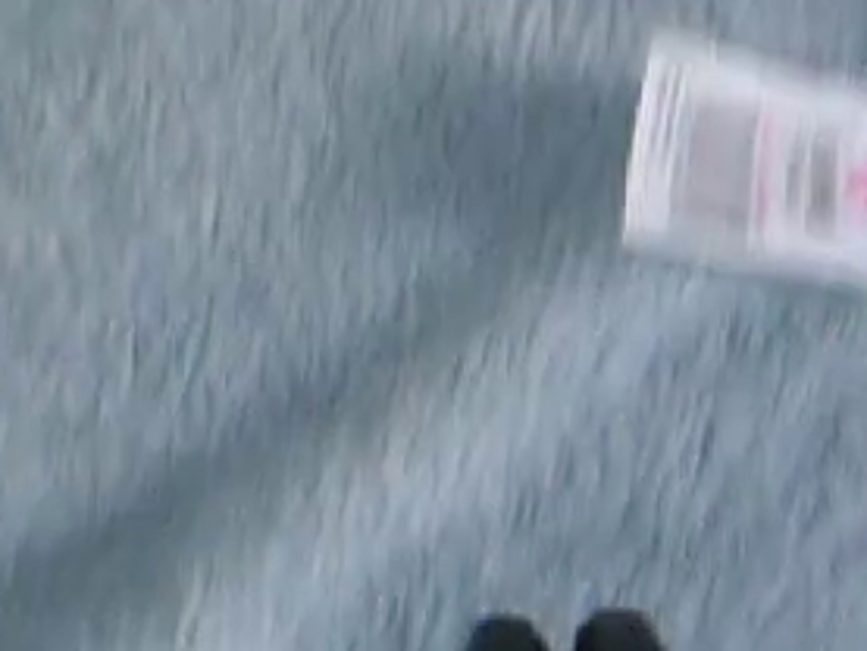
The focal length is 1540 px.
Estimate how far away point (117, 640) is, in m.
0.231
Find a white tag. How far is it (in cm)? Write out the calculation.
Position in the image: (759, 164)
Edge pixels: (751, 271), (786, 64)
Apparent span = sqrt((786 - 751)**2 + (271 - 64)**2) = 210 px
Actual span ~ 3.3 cm
Depth = focal length * actual span / apparent span = 1540 * 3.3 / 210 = 24.2 cm
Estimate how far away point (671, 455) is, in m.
0.227
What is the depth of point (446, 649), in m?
0.226
